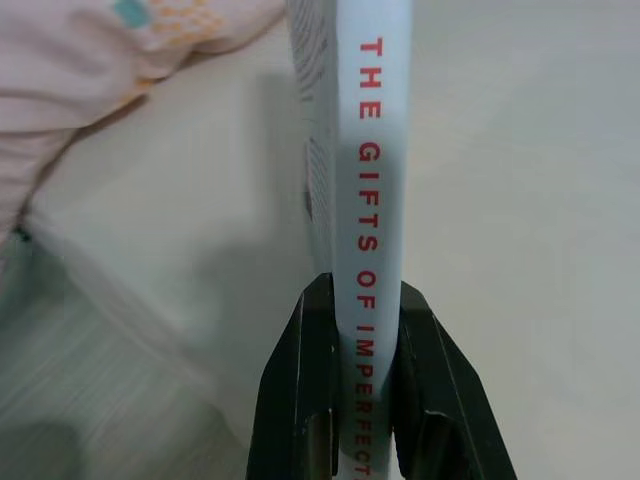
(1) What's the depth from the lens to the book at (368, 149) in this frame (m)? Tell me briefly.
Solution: Approximately 0.066 m.
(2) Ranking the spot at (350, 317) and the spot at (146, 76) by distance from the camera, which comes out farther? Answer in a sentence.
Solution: The spot at (146, 76) is the farther one.
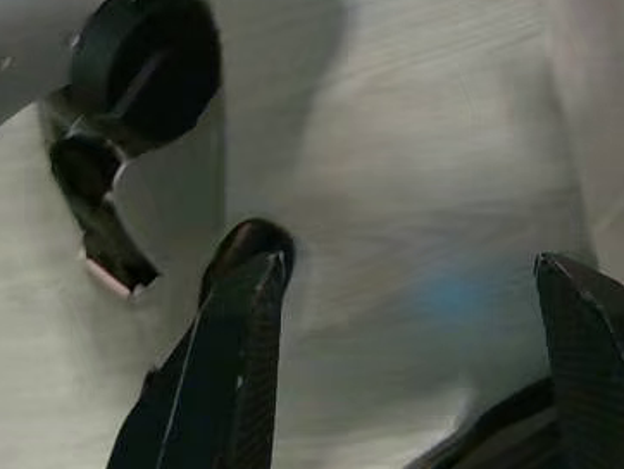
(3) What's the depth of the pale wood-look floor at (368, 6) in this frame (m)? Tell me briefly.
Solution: Approximately 0.563 m.
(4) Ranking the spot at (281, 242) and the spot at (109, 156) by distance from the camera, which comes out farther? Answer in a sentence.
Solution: The spot at (281, 242) is the farther one.
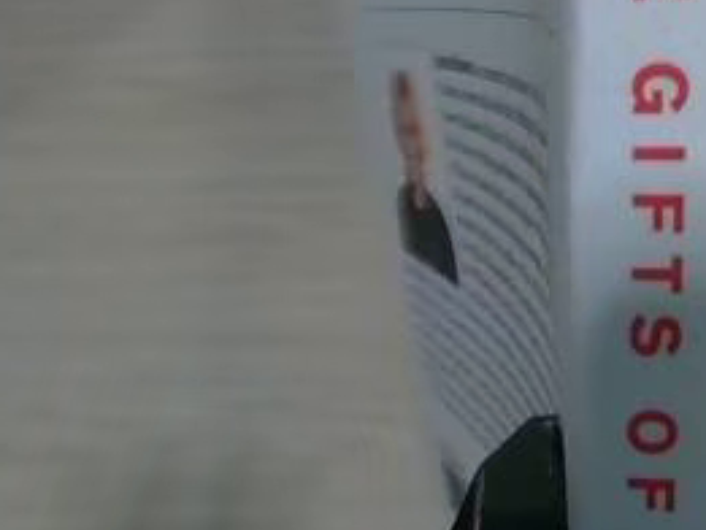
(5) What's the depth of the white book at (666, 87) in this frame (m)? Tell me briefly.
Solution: Approximately 0.064 m.
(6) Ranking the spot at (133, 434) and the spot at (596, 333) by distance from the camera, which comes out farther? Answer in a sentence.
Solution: The spot at (133, 434) is the farther one.
